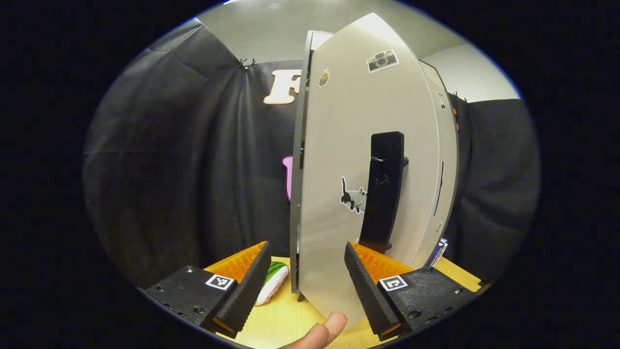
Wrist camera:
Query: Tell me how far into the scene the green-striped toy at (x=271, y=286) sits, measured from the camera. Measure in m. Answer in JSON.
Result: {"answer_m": 0.380}
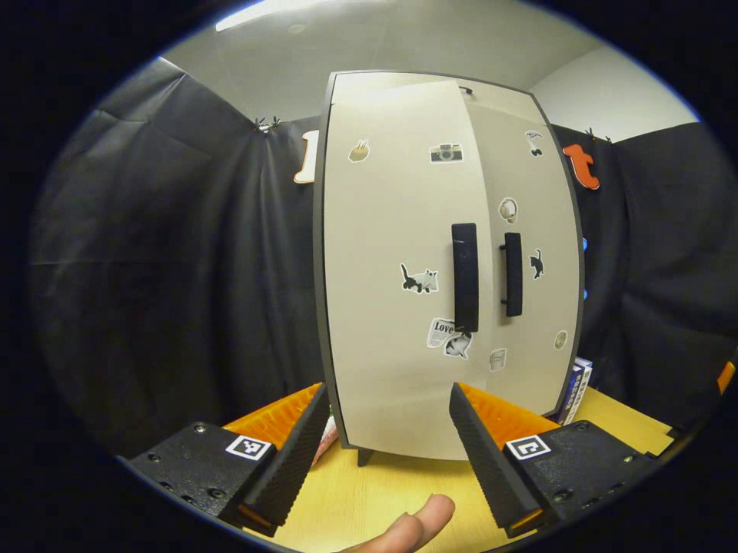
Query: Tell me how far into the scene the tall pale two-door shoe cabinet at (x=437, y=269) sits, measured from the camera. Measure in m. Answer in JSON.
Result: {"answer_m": 0.325}
